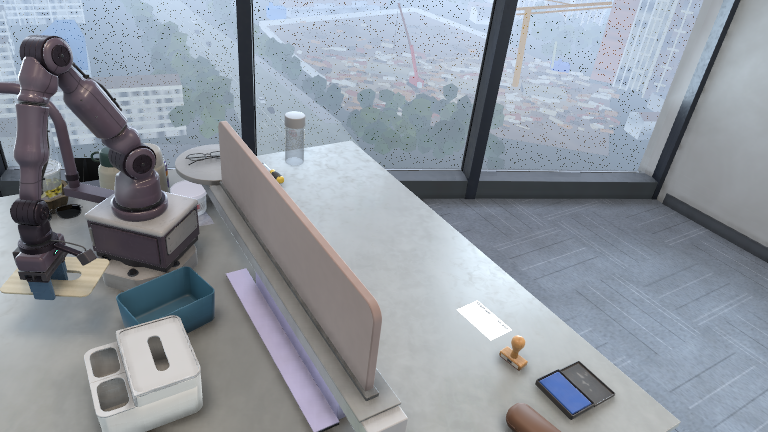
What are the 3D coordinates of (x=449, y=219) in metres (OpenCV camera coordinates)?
(0.382, 0.020, 3.226)

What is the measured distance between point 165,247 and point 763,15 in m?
3.214

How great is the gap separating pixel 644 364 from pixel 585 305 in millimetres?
391

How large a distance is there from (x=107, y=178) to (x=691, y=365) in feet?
7.917

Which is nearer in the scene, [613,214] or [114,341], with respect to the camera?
[114,341]

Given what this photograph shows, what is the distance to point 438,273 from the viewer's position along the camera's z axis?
1.556 metres

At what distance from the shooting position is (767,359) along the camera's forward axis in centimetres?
248.9

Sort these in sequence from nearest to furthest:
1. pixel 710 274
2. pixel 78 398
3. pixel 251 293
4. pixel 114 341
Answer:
pixel 78 398 → pixel 114 341 → pixel 251 293 → pixel 710 274

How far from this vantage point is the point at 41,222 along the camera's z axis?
1.064 m

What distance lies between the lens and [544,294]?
272.4cm

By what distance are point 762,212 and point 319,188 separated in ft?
8.809

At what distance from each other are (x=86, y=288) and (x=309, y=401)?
529 millimetres

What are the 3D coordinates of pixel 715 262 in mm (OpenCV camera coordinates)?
(1869, 262, 3119)

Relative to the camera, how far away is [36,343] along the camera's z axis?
120.6cm

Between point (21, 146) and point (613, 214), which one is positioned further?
point (613, 214)

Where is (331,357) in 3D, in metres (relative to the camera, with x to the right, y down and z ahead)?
(-0.101, 0.273, 1.068)

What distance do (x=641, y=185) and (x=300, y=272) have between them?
122.05 inches

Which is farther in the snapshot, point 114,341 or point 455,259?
point 455,259

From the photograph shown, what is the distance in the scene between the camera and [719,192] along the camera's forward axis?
332.8 centimetres

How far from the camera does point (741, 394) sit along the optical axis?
229.5 centimetres

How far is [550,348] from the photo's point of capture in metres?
1.349

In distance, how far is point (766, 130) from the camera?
9.973ft

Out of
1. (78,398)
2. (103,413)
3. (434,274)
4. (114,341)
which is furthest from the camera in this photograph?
(434,274)
